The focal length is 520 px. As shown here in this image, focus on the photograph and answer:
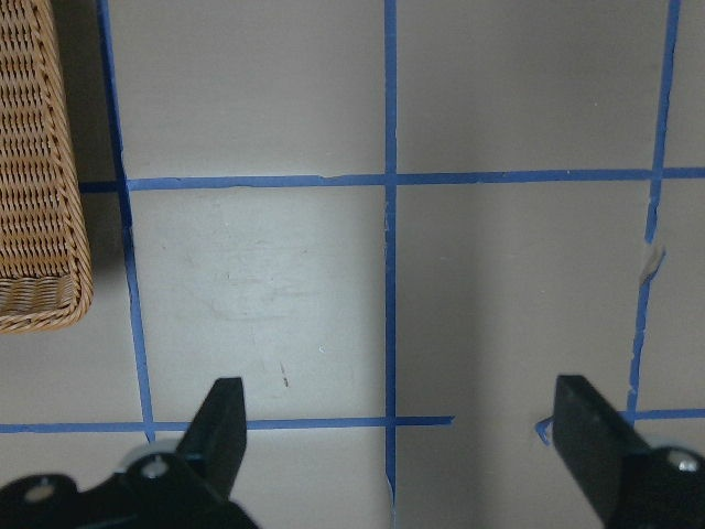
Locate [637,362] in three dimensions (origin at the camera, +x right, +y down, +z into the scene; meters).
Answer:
(0.268, 0.097, 0.500)

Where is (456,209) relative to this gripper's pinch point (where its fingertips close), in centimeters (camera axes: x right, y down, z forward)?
(7.4, -8.6, 30.6)

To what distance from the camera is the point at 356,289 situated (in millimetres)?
480

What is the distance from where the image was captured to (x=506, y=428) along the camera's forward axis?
513 millimetres

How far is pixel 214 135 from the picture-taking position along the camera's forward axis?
448mm

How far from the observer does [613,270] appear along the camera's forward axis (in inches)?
18.87

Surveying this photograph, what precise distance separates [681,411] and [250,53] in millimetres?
531

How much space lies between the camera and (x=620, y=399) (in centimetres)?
50.8

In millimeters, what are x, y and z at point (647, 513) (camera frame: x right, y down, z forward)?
(45, 40, 81)

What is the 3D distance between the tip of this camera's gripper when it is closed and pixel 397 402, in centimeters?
36.1

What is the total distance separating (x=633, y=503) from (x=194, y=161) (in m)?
0.437

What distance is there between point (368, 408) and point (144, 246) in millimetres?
260

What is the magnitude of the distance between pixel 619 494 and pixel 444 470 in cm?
47.5

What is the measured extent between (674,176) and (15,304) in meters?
0.586

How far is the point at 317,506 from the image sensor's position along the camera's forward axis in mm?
529

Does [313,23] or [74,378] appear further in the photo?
[74,378]

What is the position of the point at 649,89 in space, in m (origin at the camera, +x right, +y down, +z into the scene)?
(0.249, -0.150, 0.445)

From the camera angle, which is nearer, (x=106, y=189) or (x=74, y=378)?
(x=106, y=189)

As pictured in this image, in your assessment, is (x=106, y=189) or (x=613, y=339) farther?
(x=613, y=339)

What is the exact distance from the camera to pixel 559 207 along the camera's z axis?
466 millimetres

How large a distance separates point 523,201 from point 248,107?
256mm

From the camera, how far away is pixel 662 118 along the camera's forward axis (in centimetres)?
45.0

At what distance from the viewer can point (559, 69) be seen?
44.0 centimetres

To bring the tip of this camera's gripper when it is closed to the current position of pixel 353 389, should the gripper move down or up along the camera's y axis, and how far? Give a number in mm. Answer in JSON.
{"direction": "down", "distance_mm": 85}

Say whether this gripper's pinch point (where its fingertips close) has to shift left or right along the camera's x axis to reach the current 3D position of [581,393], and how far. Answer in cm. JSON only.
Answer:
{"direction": "right", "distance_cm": 4.4}
